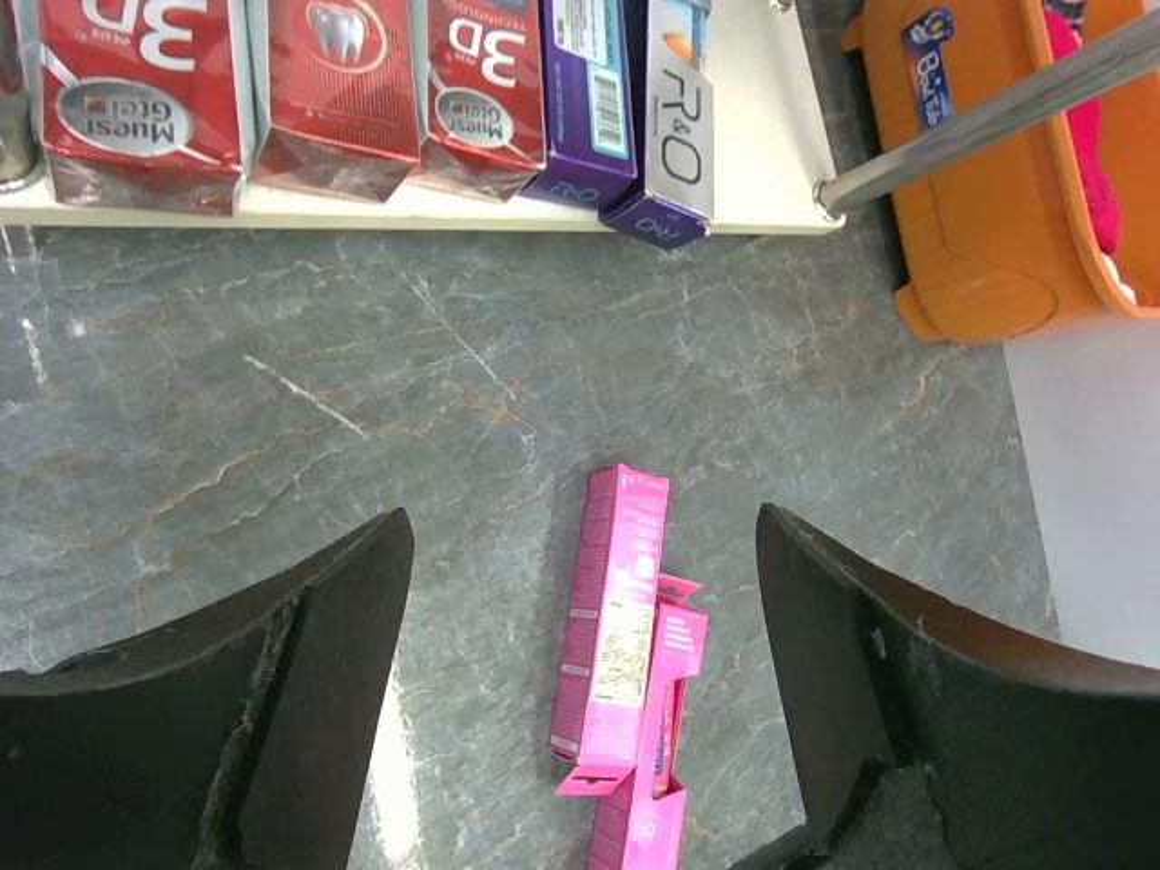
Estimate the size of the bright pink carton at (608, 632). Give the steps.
Physical span ≈ 17.7 cm
Edges: (588, 794), (629, 468)
Apparent span = √((629 - 588)² + (794 - 468)²) = 329 px
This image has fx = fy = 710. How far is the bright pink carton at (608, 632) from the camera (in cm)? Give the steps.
Distance = focal length · physical span / apparent span = 710 · 17.7 / 329 = 38.2 cm
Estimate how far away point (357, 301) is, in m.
0.36
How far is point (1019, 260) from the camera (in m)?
0.55
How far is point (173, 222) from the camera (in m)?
0.27
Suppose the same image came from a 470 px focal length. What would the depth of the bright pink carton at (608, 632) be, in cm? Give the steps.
Distance = focal length · physical span / apparent span = 470 · 17.7 / 329 = 25.3 cm
